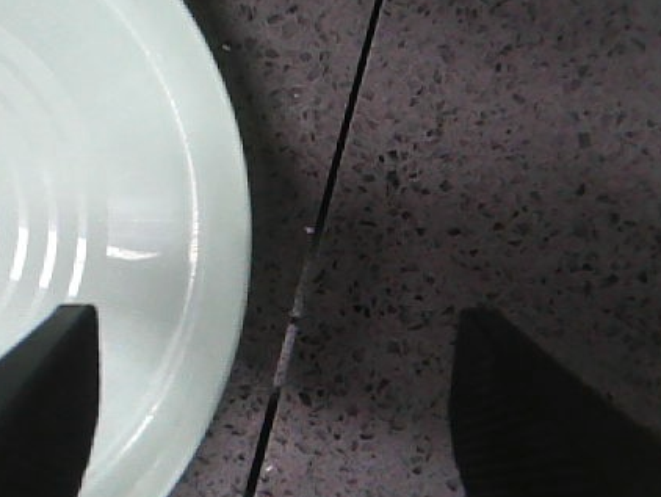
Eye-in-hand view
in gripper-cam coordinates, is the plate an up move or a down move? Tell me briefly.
The answer is up.
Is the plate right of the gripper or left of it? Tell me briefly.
Left for the plate.
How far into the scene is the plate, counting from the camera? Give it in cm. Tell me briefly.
Looks like 18.1 cm.
